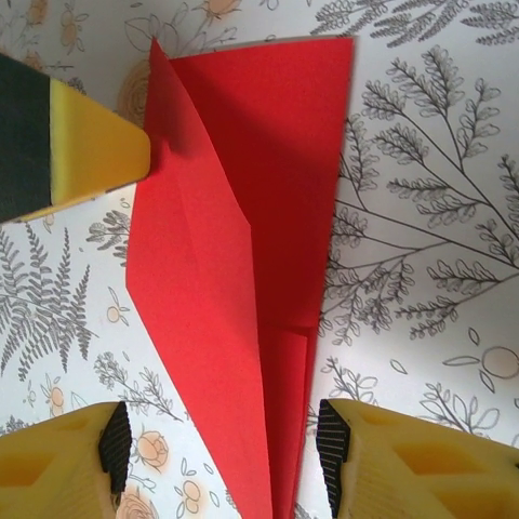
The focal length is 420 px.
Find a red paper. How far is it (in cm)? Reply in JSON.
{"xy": [245, 121], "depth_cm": 16.4}
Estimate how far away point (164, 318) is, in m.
0.188
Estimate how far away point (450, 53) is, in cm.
12.6
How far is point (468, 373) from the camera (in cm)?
12.3
